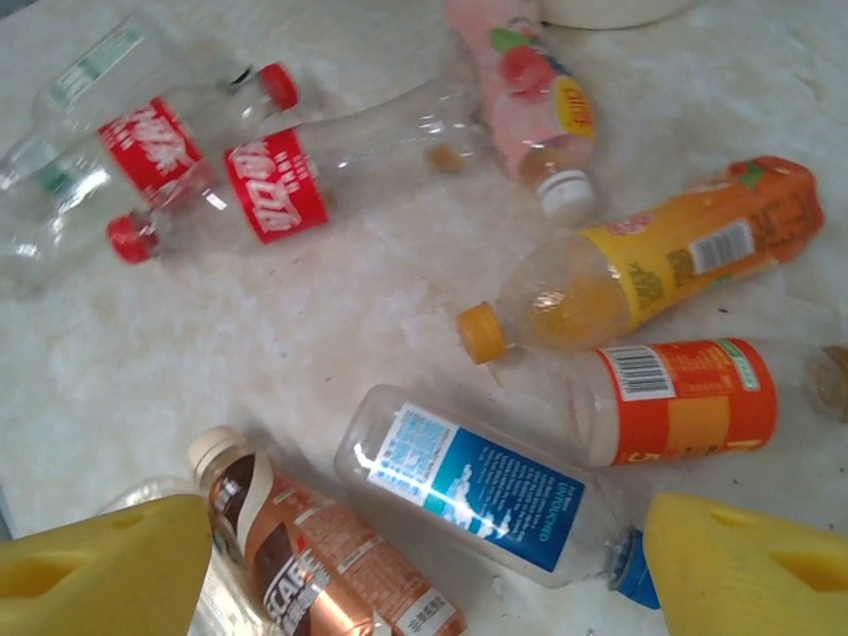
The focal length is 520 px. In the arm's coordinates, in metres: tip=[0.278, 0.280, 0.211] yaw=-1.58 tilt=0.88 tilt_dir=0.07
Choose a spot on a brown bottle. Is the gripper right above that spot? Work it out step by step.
Brown bottle: pixel (327, 577)
Going straight down, the gripper lands at: (459, 544)
Offset right in the image ≈ -0.055 m
Offset up in the image ≈ -0.014 m
Image right, in the arm's axes = (cos(yaw), sin(yaw)) = (cos(-1.58), sin(-1.58)) = (-0.009, -1.000)
Image up, in the arm's axes = (-sin(yaw), cos(yaw)) = (1.000, -0.009)
Move = offset right * image right + offset up * image up = -0.055 * (-0.009, -1.000) + (-0.014) * (1.000, -0.009) = (-0.014, 0.055) m
Goal = tip + move = (0.278, 0.280) + (-0.014, 0.055) = (0.264, 0.335) m
Distance to move = sqrt((-0.014)^2 + 0.055^2) = 0.057 m
Lined up (within 0.02 m)? 0.057 >= 0.02, so no
